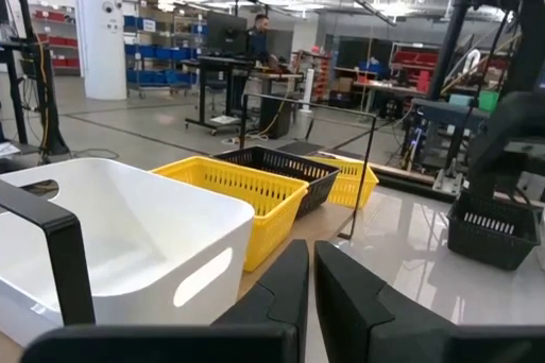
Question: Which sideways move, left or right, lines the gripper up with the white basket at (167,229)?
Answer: left

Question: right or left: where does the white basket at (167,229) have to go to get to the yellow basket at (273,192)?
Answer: right

